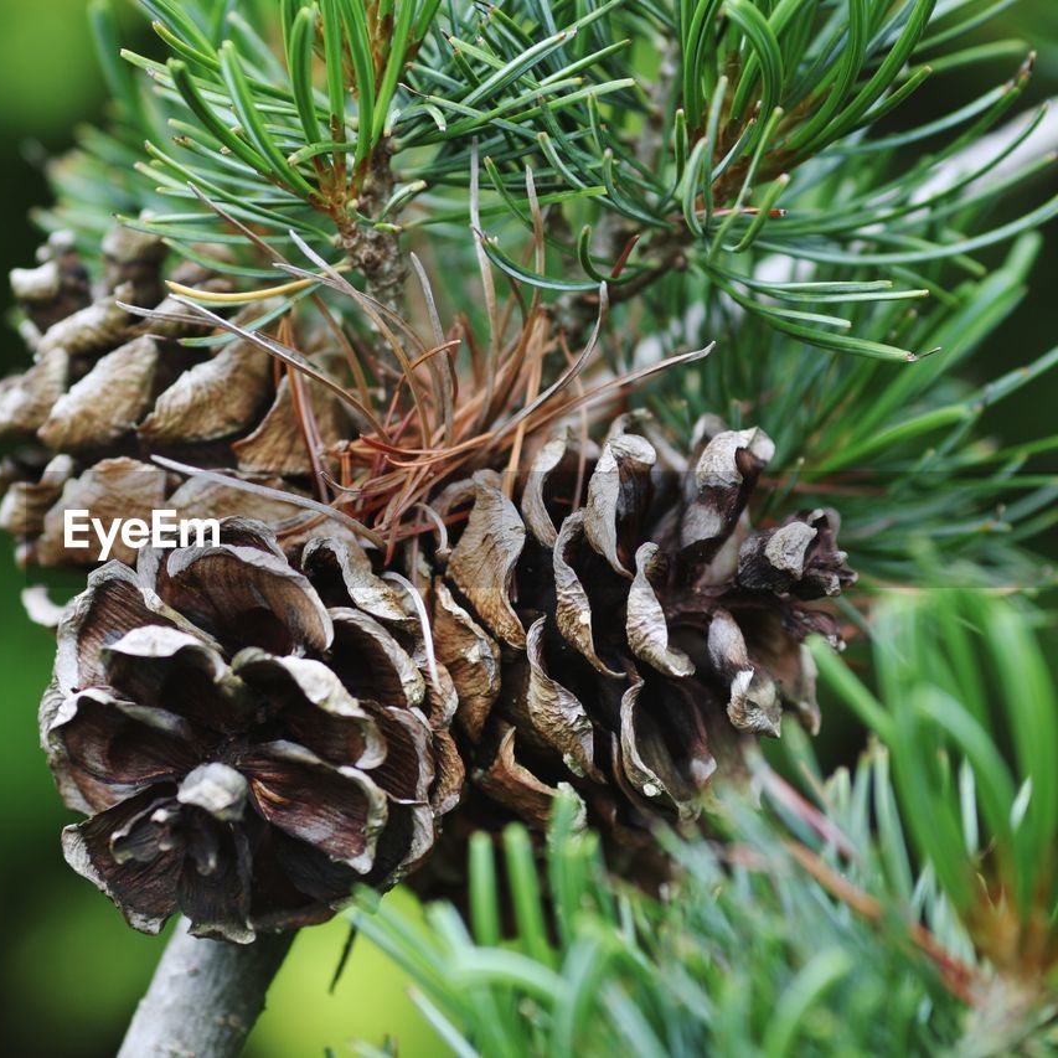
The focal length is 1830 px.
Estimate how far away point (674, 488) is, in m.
0.210
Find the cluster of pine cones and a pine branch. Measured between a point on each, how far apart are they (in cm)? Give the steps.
Cluster of pine cones: pixel (361, 649), depth ≈ 19.4 cm
Pine branch: pixel (205, 996), depth ≈ 21.4 cm
Offset in the image plane ≈ 4.5 cm
Depth offset = 21.4 − 19.4 = 2.0 cm
Total distance = √(offset in the image plane² + depth offset²) = √(4.5² + 2.0²) = 4.9 cm
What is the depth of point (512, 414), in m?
0.220
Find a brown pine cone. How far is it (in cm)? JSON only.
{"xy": [626, 622], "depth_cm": 19.6}
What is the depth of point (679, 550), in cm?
20.3
